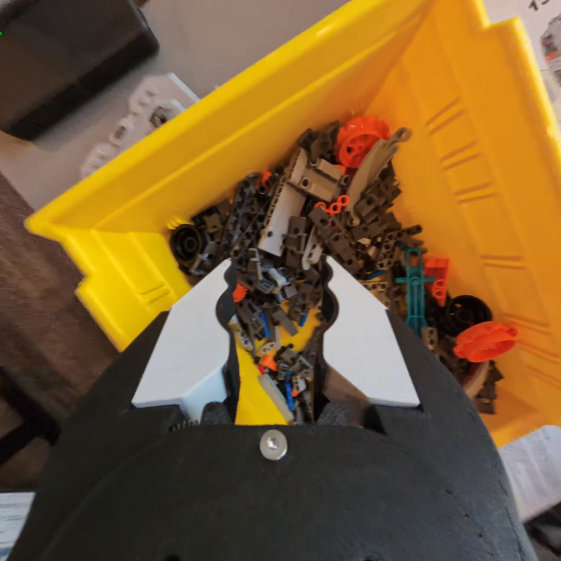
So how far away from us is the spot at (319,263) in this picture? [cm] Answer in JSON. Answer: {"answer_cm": 19.6}
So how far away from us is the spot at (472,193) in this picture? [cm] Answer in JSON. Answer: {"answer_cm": 13.9}
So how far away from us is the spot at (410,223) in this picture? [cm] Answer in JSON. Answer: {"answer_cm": 20.0}
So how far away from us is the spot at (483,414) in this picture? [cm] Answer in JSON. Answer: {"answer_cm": 19.9}
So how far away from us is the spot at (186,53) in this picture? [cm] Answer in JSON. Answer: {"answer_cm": 17.9}
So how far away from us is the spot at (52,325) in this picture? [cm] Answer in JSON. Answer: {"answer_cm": 95.3}
